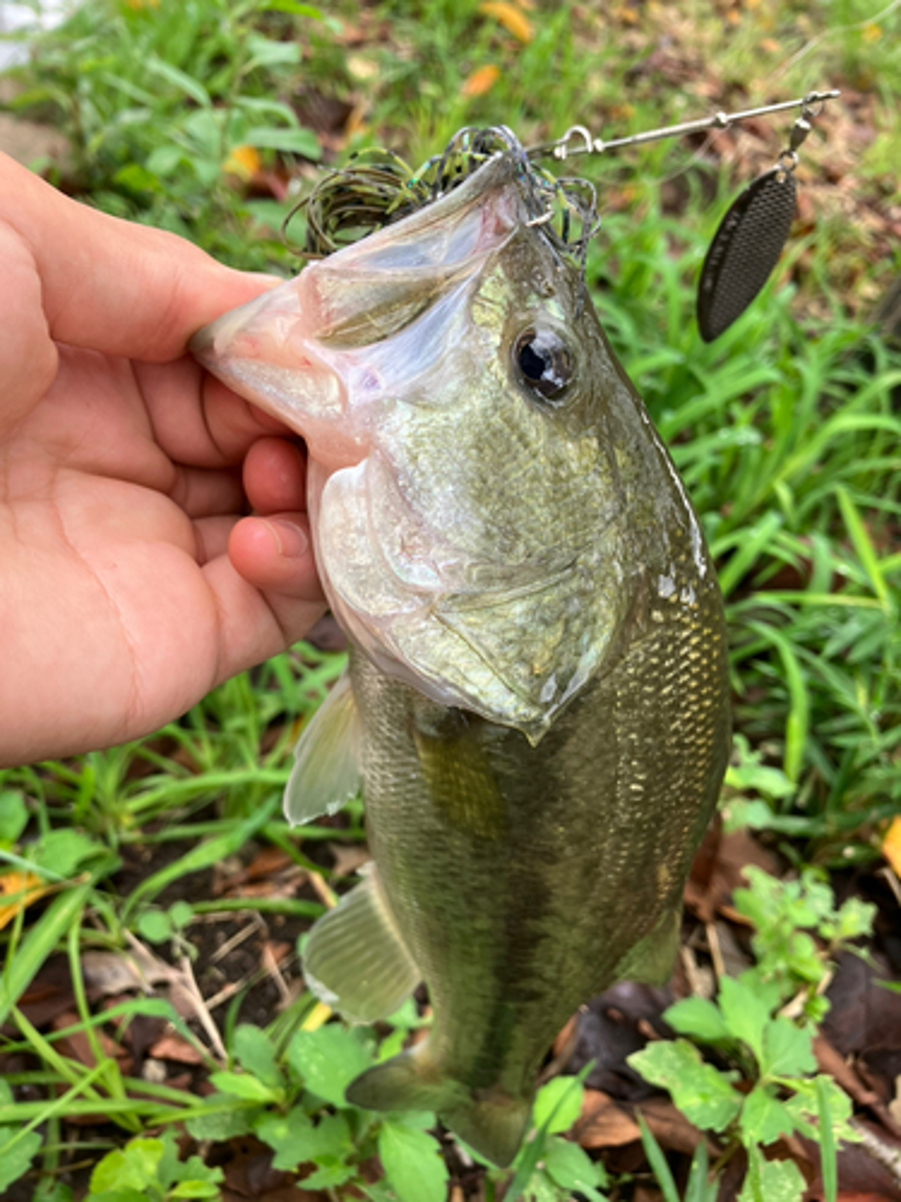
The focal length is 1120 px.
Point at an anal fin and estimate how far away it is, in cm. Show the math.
Position in the image: (359, 957)
Endpoints: (351, 890), (366, 1020)
Apparent size = √((366 - 351)² + (1020 - 890)²) = 131 px
Real size ≈ 3.4 cm
Distance = focal length × real size / apparent size = 1120 × 3.4 / 131 = 29.1 cm
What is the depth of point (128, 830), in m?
0.338
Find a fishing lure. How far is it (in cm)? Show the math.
Position in the image: (573, 200)
Endpoints: (313, 191), (794, 210)
Apparent size = √((794 - 313)² + (210 - 191)²) = 481 px
Real size ≈ 10.6 cm
Distance = focal length × real size / apparent size = 1120 × 10.6 / 481 = 24.7 cm
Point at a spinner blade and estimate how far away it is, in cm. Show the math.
Position in the image: (746, 251)
Endpoints: (702, 337), (784, 169)
Apparent size = √((784 - 702)² + (337 - 169)²) = 187 px
Real size ≈ 4.4 cm
Distance = focal length × real size / apparent size = 1120 × 4.4 / 187 = 26.4 cm
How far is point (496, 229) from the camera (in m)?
0.216
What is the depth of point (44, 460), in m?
0.264
